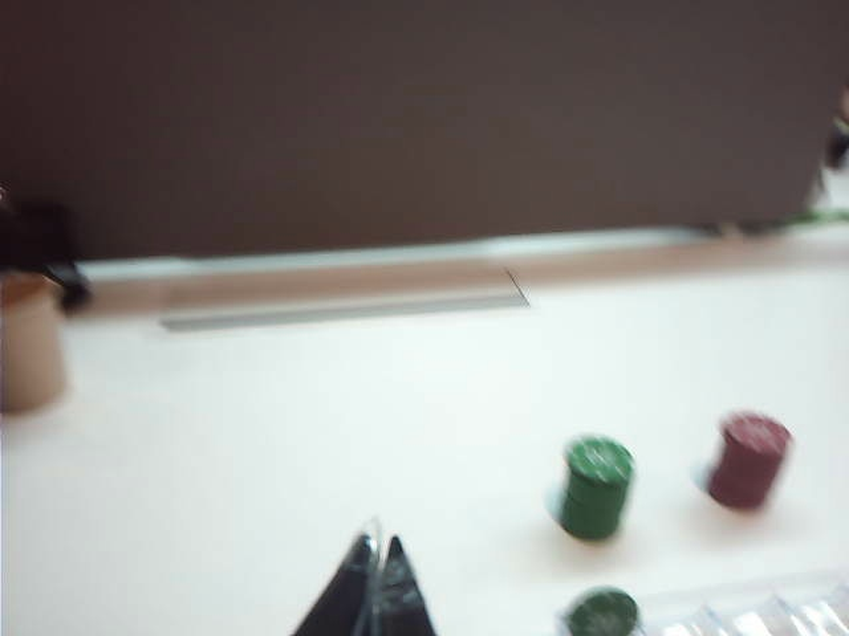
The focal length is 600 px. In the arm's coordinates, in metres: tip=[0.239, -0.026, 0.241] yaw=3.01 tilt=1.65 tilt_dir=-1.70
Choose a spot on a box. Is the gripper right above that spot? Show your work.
Box: pixel (743, 611)
Going straight down, the gripper lands: below the image
Error right in the image ~ 0.164 m
Error up in the image ~ 0.163 m
Image right, in the arm's axes = (cos(yaw), sin(yaw)) = (cos(3.01), sin(3.01)) = (-0.991, 0.131)
Image up, in the arm's axes = (-sin(yaw), cos(yaw)) = (-0.131, -0.991)
Move = error right * image right + error up * image up = 0.164 * (-0.991, 0.131) + 0.163 * (-0.131, -0.991) = (-0.184, -0.140) m
New position = tip + move = (0.239, -0.026) + (-0.184, -0.140) = (0.055, -0.166) m
Distance to move = sqrt((-0.184)**2 + (-0.140)**2) = 0.231 m
Lined up (within 0.02 m)? 0.231 >= 0.02, so no
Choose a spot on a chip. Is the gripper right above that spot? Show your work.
Chip: pixel (604, 611)
Going straight down, the gripper lands: below the image
Error right in the image ~ 0.081 m
Error up in the image ~ 0.139 m
Image right, in the arm's axes = (cos(yaw), sin(yaw)) = (cos(3.01), sin(3.01)) = (-0.991, 0.131)
Image up, in the arm's axes = (-sin(yaw), cos(yaw)) = (-0.131, -0.991)
Move = error right * image right + error up * image up = 0.081 * (-0.991, 0.131) + 0.139 * (-0.131, -0.991) = (-0.098, -0.127) m
New position = tip + move = (0.239, -0.026) + (-0.098, -0.127) = (0.141, -0.153) m
Distance to move = sqrt((-0.098)**2 + (-0.127)**2) = 0.160 m
Lined up (within 0.02 m)? 0.160 >= 0.02, so no
